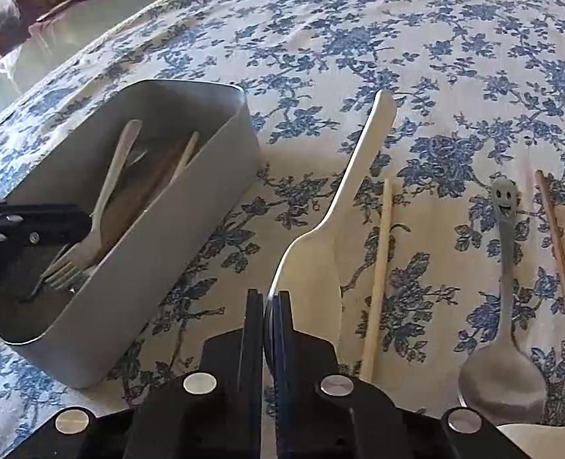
How much distance separates the camera from the pale chopstick at x=379, y=274? (Unit: millimeters) Answer in a sentence. The depth is 204 mm.
Work out how far the point at x=31, y=328 is from the camera's viewpoint. (Unit: millimeters) Answer in a sentence. The depth is 219 mm.
Is a grey metal tray visible? Return a boolean. True
Check whether the camera can see a blue floral tablecloth. Return a boolean. True
how far is it the point at x=372, y=49 to the smiley metal spoon at x=505, y=287
(Unit: millimeters) Tell me briefly. Around 279 mm, point to point.
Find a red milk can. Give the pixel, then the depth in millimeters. I can't spot any red milk can.
